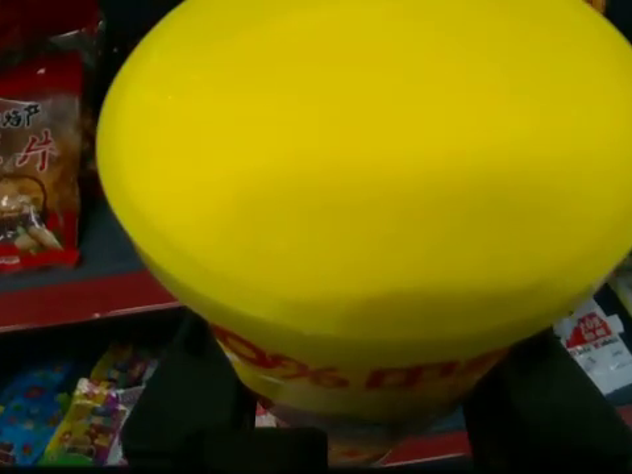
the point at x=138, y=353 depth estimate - 85 cm.
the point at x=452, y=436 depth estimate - 64 cm.
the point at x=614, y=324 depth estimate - 71 cm.
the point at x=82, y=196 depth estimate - 51 cm.
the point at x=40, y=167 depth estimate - 46 cm.
